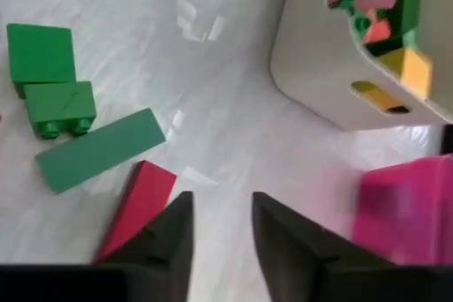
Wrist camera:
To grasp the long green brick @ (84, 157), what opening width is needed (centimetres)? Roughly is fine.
roughly 2 centimetres
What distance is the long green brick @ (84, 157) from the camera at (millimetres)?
roughly 161 millimetres
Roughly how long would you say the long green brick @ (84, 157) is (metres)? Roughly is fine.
roughly 0.07 metres
